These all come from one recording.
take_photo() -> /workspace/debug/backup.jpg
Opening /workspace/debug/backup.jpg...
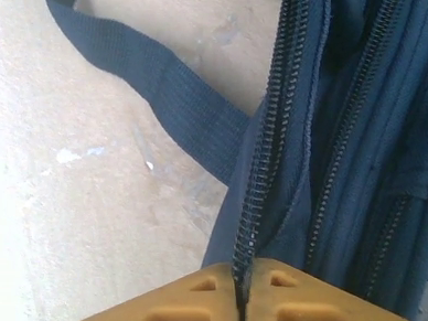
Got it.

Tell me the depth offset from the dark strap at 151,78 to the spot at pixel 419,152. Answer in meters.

About -0.049 meters

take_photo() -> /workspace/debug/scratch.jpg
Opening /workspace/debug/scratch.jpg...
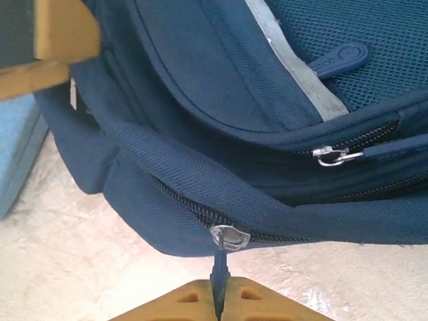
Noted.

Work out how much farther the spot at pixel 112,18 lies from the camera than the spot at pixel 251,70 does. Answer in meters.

About 0.033 meters

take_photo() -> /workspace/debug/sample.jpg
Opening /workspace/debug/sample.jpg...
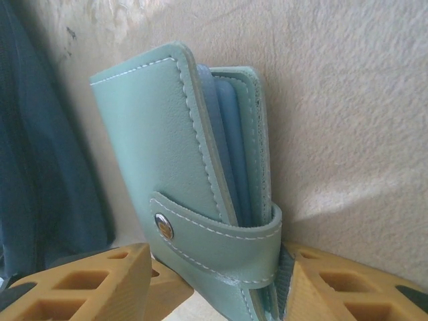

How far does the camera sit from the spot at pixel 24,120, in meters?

About 0.169 meters

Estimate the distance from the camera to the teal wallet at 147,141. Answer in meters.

About 0.080 meters

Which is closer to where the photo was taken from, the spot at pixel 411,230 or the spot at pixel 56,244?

The spot at pixel 411,230

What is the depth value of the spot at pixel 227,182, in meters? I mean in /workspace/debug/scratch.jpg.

About 0.112 meters

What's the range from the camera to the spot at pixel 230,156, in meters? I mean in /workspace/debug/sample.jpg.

About 0.074 meters

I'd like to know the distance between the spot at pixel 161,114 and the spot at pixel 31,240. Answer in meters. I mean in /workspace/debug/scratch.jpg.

About 0.224 meters

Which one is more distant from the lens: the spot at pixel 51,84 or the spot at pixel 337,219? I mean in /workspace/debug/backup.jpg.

The spot at pixel 51,84

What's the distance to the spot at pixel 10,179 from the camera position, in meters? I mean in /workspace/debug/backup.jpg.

About 0.185 meters

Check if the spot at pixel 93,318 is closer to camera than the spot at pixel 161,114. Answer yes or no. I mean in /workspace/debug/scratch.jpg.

No

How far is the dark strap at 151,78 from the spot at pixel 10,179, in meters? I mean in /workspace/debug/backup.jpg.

About 0.072 meters

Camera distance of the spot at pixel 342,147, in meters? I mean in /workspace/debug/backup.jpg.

About 0.118 meters

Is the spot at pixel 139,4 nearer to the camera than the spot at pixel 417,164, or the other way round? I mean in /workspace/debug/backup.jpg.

The spot at pixel 417,164

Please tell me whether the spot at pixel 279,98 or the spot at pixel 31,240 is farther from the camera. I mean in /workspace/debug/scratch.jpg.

The spot at pixel 31,240

